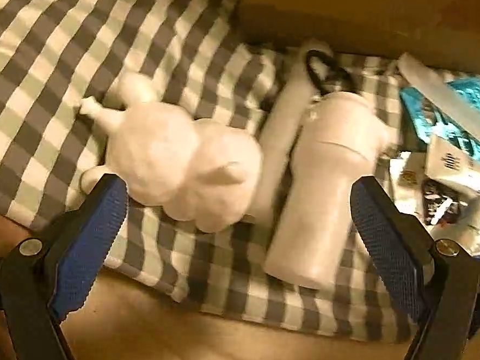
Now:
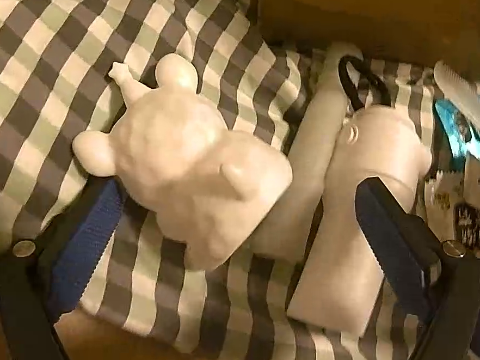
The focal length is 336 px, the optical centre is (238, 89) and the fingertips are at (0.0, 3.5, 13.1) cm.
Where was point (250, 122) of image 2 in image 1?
[229, 110]
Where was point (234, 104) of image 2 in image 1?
[214, 96]
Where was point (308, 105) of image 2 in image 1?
[279, 94]
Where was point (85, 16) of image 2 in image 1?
[94, 25]
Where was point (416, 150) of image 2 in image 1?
[375, 128]
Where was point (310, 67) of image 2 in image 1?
[284, 62]
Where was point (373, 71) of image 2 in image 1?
[341, 64]
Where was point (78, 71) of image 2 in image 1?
[90, 68]
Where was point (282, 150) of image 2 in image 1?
[254, 133]
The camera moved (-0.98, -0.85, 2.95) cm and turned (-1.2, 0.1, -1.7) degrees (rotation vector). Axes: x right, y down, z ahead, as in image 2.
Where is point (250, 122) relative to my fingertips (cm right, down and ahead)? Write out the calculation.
Same point in image 1: (229, 110)
Lens distortion: small
Corrected for the turn = (229, 110) rotated by (1.2, -0.1, 1.7) degrees = (228, 103)
Disparity in x = 228 - 250 = -22 px
Pixels from centre = 228 - 238 = -10 px
Depth = (focal length × move right - pixels from centre × move ahead) / disparity = (336 × (-0.98) - (-10) × 2.95) / (-22) = (-329.28 - (-29.5)) / (-22) = -299.78 / (-22) = 13.6 cm
Right of the camera = (x - centre x) × depth / focal length = (250 - 238) × 13.6 / 336 = 0.5 cm
Down from the camera = (y - centre y) × depth / focal length = (122 - 89) × 13.6 / 336 = 1.3 cm
Offset = (right, down, depth) - fingertips = (0.5, 1.3, 13.6) - (0.0, 3.5, 13.1) = (0.5, -2.2, 0.5) cm
Is that point where the fingertips would close? no
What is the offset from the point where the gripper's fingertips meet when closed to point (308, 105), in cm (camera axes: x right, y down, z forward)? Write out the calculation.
Same point in image 1: (279, 94)
Lens distortion: small
Corrected for the turn = (279, 94) rotated by (1.2, -0.1, 1.7) degrees = (278, 88)
Disparity in x = 278 - 308 = -30 px
Pixels from centre = 278 - 238 = 40 px
Depth = (focal length × move right - pixels from centre × move ahead) / disparity = (336 × (-0.98) - 40 × 2.95) / (-30) = (-329.28 - 118) / (-30) = -447.28 / (-30) = 14.9 cm
Right of the camera = (x - centre x) × depth / focal length = (308 - 238) × 14.9 / 336 = 3.1 cm
Down from the camera = (y - centre y) × depth / focal length = (105 - 89) × 14.9 / 336 = 0.7 cm
Offset = (right, down, depth) - fingertips = (3.1, 0.7, 14.9) - (0.0, 3.5, 13.1) = (3.1, -2.8, 1.8) cm
Is that point where the fingertips would close? no
